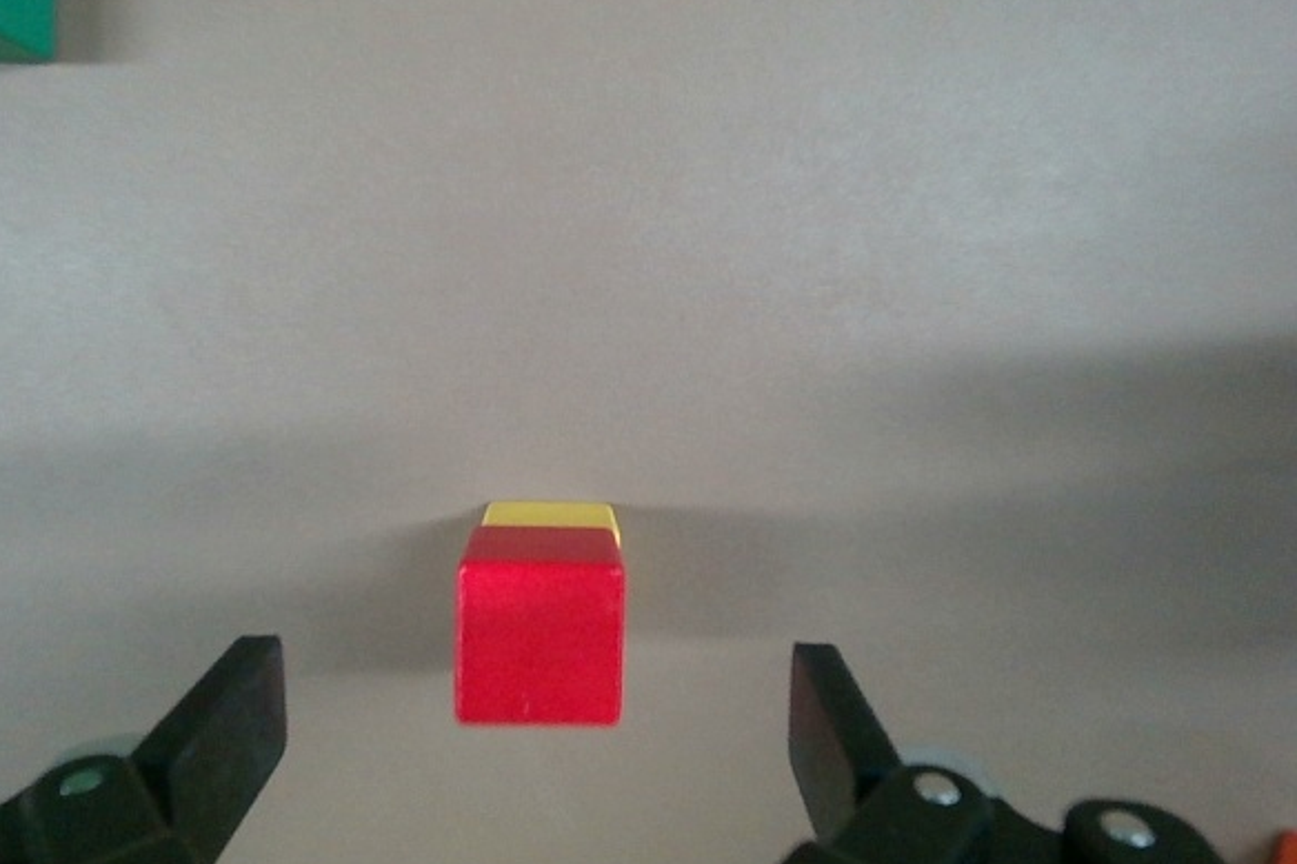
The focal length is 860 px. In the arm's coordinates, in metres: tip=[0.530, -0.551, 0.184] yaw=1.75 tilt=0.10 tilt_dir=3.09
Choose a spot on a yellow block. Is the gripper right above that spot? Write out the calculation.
Yellow block: pixel (505, 514)
Where the gripper would land: (552, 581)
Error right in the picture ~ -0.021 m
Error up in the picture ~ 0.009 m
Picture right, in the arm's axes = (cos(yaw), sin(yaw)) = (cos(1.75), sin(1.75)) = (-0.178, 0.984)
Picture up, in the arm's axes = (-sin(yaw), cos(yaw)) = (-0.984, -0.178)
Move = error right * picture right + error up * picture up = -0.021 * (-0.178, 0.984) + 0.009 * (-0.984, -0.178) = (-0.005, -0.022) m
New position = tip + move = (0.530, -0.551) + (-0.005, -0.022) = (0.525, -0.573) m
Distance to move = sqrt((-0.005)**2 + (-0.022)**2) = 0.023 m
Lined up (within 0.02 m)? 0.023 >= 0.02, so no
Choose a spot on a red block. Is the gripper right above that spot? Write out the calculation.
Red block: pixel (538, 647)
Where the gripper would land: (552, 581)
Error right in the picture ~ -0.005 m
Error up in the picture ~ -0.020 m
Picture right, in the arm's axes = (cos(yaw), sin(yaw)) = (cos(1.75), sin(1.75)) = (-0.178, 0.984)
Picture up, in the arm's axes = (-sin(yaw), cos(yaw)) = (-0.984, -0.178)
Move = error right * picture right + error up * picture up = -0.005 * (-0.178, 0.984) + (-0.020) * (-0.984, -0.178) = (0.021, -0.001) m
New position = tip + move = (0.530, -0.551) + (0.021, -0.001) = (0.551, -0.552) m
Distance to move = sqrt(0.021**2 + (-0.001)**2) = 0.021 m
Lined up (within 0.02 m)? 0.021 >= 0.02, so no
